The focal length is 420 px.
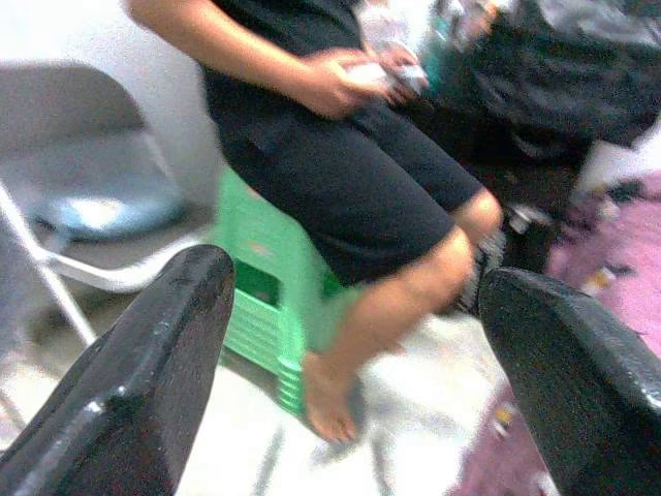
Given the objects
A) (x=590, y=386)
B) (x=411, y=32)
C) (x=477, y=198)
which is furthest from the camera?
(x=411, y=32)

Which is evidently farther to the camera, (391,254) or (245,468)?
(245,468)

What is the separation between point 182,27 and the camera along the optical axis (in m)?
0.618

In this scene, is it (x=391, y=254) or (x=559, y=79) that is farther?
(x=559, y=79)

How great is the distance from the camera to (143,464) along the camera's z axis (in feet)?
0.198

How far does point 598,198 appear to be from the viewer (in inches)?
49.04

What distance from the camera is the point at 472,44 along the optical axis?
3.610 feet

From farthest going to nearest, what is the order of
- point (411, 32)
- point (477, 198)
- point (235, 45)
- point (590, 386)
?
point (411, 32) > point (477, 198) > point (235, 45) > point (590, 386)

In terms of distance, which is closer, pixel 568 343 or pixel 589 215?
pixel 568 343

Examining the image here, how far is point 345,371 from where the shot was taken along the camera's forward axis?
79.9 cm

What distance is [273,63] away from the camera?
65.3 centimetres

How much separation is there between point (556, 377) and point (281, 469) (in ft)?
2.974

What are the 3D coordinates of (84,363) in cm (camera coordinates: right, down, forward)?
(-3.6, 1.7, 6.1)

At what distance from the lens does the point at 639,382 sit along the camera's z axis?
5.9cm

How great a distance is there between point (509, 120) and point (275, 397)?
0.882 m

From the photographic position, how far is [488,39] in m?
1.034

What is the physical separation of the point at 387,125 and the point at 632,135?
592mm

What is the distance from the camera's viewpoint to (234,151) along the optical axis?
76.2 centimetres

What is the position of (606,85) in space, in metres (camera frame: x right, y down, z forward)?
(0.597, -0.357, 0.915)

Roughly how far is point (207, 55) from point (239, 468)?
771mm

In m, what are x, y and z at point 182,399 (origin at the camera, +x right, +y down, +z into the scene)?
(-0.025, 0.025, 0.070)

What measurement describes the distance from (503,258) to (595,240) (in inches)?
9.15
